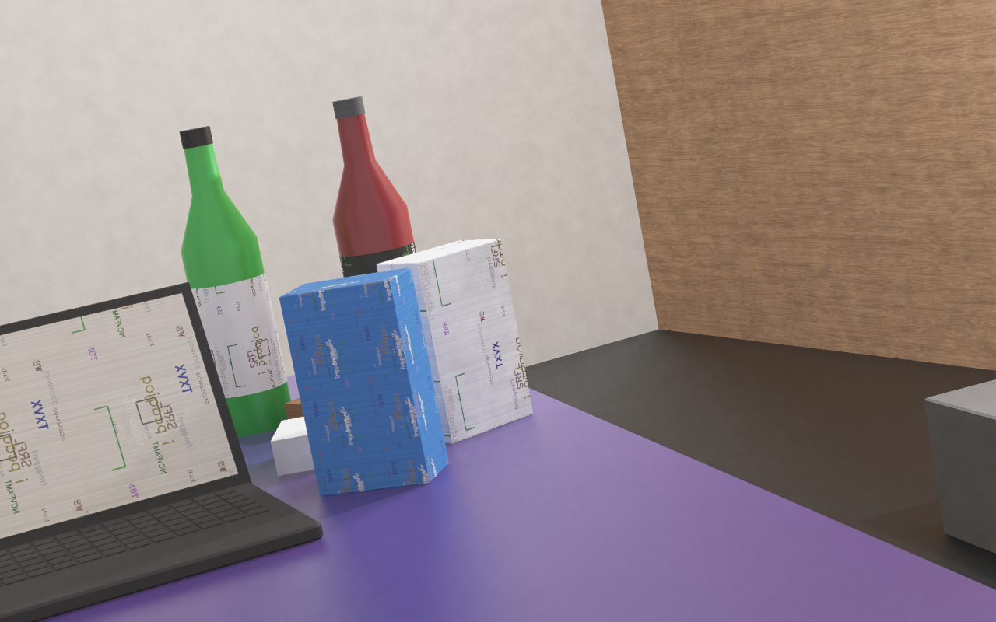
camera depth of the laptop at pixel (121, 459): 5.1 feet
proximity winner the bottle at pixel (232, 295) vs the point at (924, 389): the bottle at pixel (232, 295)
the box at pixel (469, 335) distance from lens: 5.4 feet
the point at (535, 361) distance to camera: 19.3 feet
